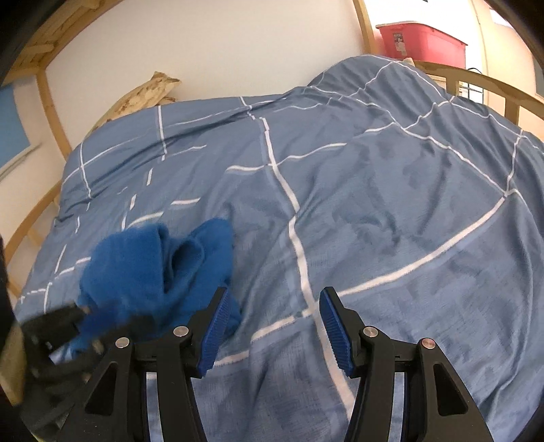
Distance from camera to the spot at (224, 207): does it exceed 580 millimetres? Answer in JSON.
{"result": false}
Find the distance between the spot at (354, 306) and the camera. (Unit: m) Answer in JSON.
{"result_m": 0.153}
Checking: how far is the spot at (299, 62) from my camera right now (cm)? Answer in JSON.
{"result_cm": 77.7}
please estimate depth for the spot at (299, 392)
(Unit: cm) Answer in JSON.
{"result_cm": 11.6}
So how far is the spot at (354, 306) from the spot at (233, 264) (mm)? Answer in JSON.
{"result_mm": 135}
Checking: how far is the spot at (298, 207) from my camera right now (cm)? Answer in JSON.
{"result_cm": 26.3}
